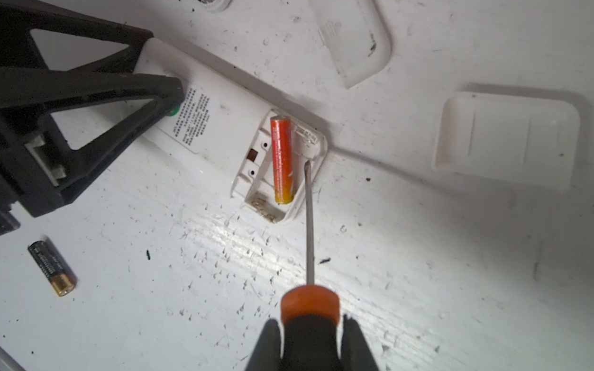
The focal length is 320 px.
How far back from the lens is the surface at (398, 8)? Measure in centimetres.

15.1 centimetres

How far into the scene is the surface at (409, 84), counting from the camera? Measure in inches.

6.0 inches

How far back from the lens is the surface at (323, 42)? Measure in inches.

6.5 inches

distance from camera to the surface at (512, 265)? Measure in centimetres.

14.6 centimetres

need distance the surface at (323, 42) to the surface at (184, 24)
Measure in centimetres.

9.3 centimetres

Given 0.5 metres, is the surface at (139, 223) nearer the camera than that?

yes

